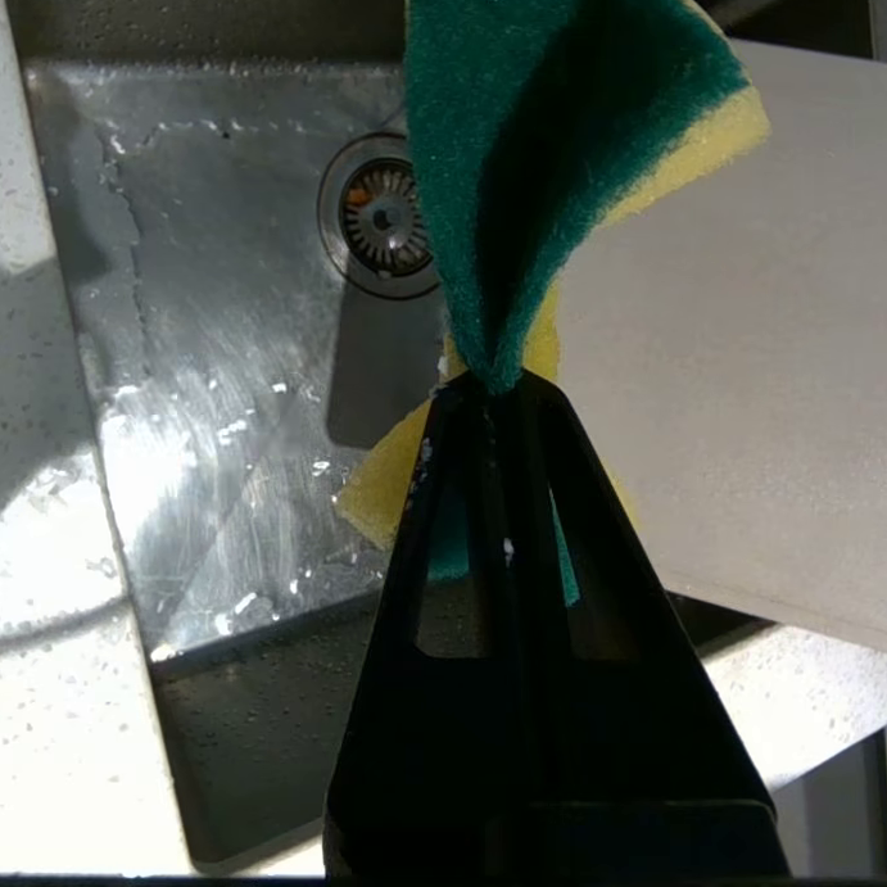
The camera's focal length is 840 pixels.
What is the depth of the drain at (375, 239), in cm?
59.5
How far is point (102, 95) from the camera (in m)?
0.511
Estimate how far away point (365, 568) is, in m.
0.597
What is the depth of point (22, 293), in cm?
29.8
